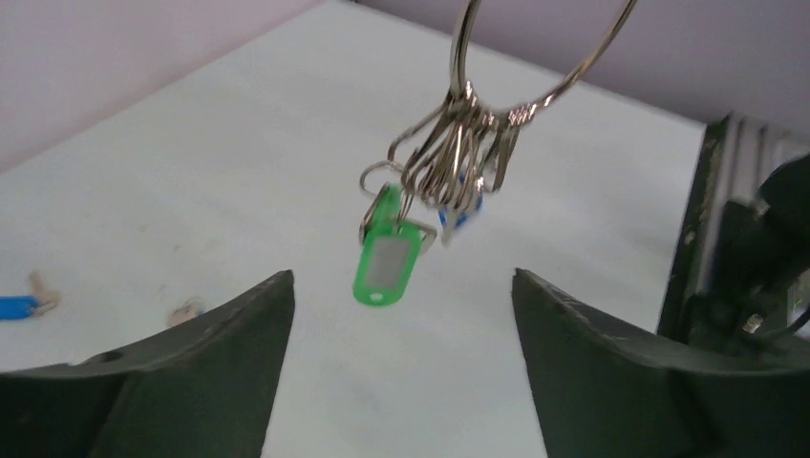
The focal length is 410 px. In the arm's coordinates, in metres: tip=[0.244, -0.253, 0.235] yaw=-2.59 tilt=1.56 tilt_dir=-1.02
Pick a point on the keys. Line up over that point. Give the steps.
Keys: at (449, 157)
Spot straight below the gripper: (392, 437)
Error right in the picture ≈ 0.014 m
Error up in the picture ≈ 0.024 m
Picture right, in the arm's axes = (cos(yaw), sin(yaw)) = (cos(-2.59), sin(-2.59)) = (-0.852, -0.524)
Picture up, in the arm's axes = (-sin(yaw), cos(yaw)) = (0.524, -0.852)
Move = error right * picture right + error up * picture up = 0.014 * (-0.852, -0.524) + 0.024 * (0.524, -0.852) = (0.001, -0.028) m
Target = tip + move = (0.244, -0.253) + (0.001, -0.028) = (0.245, -0.281) m
Distance to move = sqrt(0.001^2 + (-0.028)^2) = 0.028 m
Lined up already (within 0.02 m)? 0.028 >= 0.02, so no
